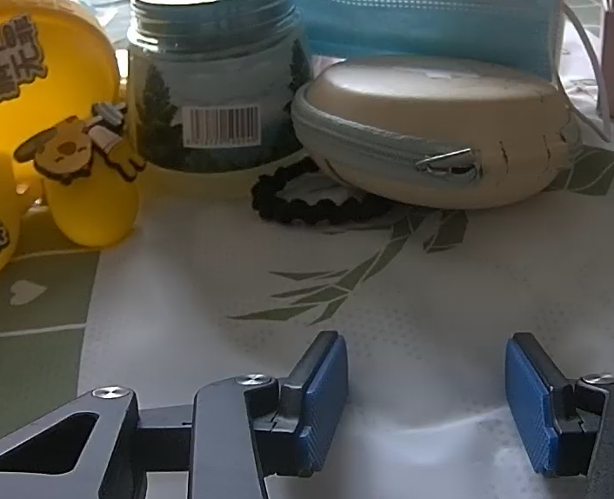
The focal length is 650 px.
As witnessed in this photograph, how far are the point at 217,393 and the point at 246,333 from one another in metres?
0.075

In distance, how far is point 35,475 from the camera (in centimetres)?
7.5

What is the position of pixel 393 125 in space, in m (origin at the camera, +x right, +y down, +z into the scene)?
(0.026, -0.038, 0.195)

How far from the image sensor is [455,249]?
202mm

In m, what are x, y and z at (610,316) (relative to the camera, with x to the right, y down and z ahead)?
(0.083, 0.020, 0.167)

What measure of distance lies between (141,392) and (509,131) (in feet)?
0.428

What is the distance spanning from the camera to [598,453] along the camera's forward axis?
78 mm

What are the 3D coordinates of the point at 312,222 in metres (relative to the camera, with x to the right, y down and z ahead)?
(0.002, -0.009, 0.222)

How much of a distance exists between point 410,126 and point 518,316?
66 millimetres

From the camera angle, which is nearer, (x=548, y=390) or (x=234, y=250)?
(x=548, y=390)

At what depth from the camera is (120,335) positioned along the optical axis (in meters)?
0.180

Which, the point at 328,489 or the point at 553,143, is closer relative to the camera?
the point at 328,489

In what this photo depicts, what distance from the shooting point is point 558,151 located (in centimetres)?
19.7

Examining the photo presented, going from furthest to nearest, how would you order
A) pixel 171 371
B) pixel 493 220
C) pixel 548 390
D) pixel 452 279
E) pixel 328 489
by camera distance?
1. pixel 493 220
2. pixel 452 279
3. pixel 171 371
4. pixel 328 489
5. pixel 548 390

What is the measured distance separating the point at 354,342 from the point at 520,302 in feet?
0.160

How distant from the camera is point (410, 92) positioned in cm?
20.1

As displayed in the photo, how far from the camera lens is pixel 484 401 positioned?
0.486 ft

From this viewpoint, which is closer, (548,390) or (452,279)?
(548,390)

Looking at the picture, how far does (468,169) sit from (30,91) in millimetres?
155

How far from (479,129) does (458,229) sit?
3.7cm

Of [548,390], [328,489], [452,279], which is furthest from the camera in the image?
[452,279]

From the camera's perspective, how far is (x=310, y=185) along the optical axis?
24.0cm

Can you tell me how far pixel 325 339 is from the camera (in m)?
0.145
